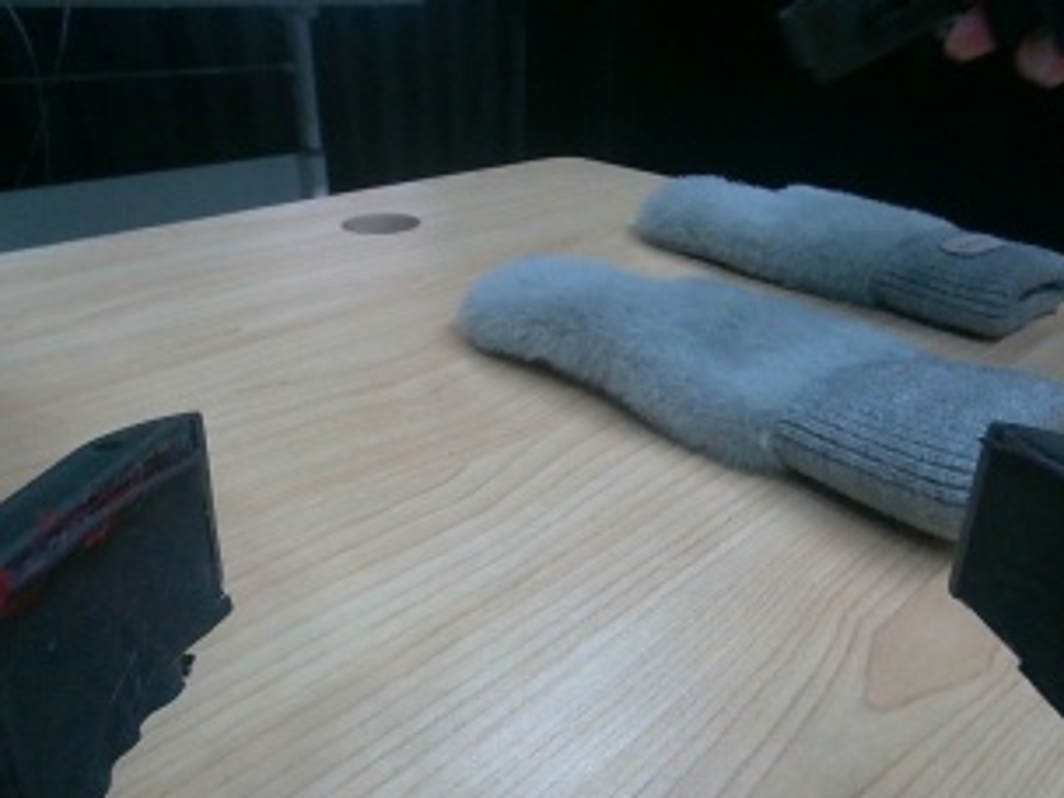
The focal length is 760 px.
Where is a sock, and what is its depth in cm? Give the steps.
Pixel: (852, 250)
Edges: (648, 197), (1059, 302)
Apparent span = sqrt((1059 - 648)^2 + (302 - 197)^2) = 424 px
True span: about 21.1 cm
Depth = focal length * true span / apparent span = 760 * 21.1 / 424 = 37.8 cm
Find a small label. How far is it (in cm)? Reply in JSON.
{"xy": [971, 243], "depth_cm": 34.9}
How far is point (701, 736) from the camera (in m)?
0.15
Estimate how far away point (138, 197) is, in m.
1.19
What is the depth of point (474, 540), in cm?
21.1
